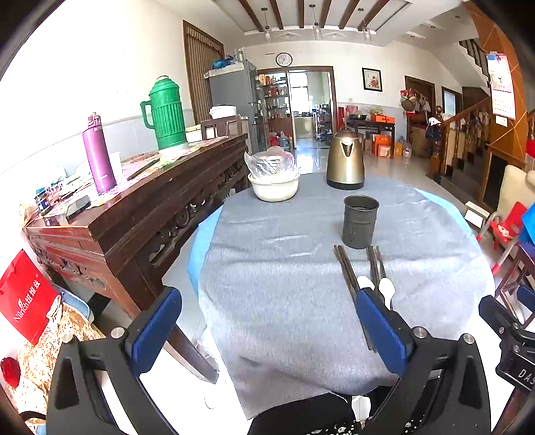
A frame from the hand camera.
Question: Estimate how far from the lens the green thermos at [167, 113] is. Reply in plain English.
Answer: 61.2 centimetres or so.

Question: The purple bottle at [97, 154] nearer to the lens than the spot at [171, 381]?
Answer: yes

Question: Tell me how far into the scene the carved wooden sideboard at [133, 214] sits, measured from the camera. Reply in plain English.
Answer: About 30.5 centimetres.

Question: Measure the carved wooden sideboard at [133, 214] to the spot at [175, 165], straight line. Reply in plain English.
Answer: Best guess: 17.2 centimetres.

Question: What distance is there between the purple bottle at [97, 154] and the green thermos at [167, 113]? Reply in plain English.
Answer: Roughly 42.4 centimetres in a straight line.

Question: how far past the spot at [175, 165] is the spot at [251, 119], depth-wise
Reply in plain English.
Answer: The spot at [251, 119] is farther by 228.2 centimetres.

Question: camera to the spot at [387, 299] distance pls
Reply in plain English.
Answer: Somewhere near 28.6 centimetres.

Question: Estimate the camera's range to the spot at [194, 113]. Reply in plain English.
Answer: The camera is 225.0 centimetres from the spot at [194, 113].

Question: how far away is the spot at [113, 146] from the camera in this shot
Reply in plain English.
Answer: Close to 112.4 centimetres.

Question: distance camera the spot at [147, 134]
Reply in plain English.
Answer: About 149.1 centimetres from the camera.

